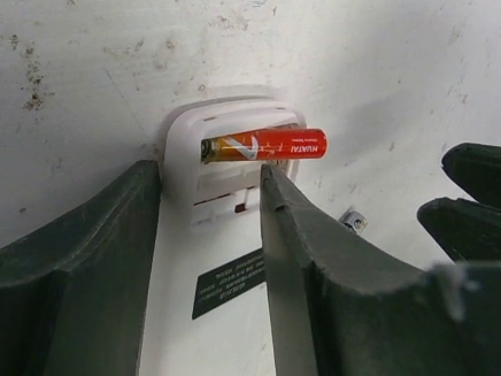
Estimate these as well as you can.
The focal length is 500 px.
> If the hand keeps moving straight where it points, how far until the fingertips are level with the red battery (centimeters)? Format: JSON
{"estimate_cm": 1.0}
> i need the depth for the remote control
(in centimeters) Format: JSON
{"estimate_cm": 15.4}
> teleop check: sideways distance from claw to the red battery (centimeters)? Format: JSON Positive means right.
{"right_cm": 1.7}
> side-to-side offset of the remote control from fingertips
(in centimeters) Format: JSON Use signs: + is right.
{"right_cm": -0.4}
